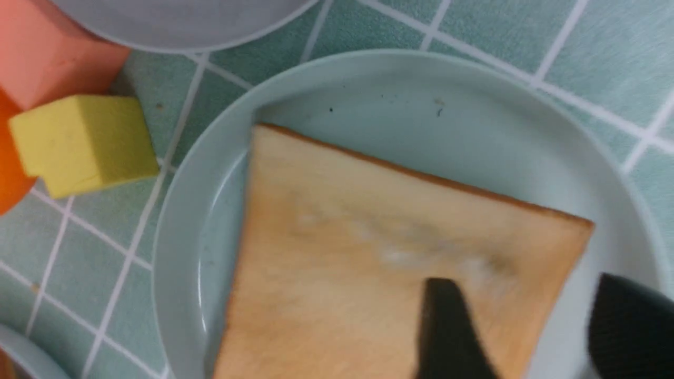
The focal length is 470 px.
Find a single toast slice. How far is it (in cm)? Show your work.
Location: (369, 252)
Endpoints: (238, 251), (555, 302)
Span in pixels = sqrt((555 - 238)**2 + (302 - 251)**2) = 321 px
Real span ~ 11.4 cm
Distance = focal length * real span / span in pixels = 470 * 11.4 / 321 = 16.7 cm
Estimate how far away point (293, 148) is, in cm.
17.2
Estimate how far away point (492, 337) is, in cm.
15.7
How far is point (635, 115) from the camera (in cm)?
15.9
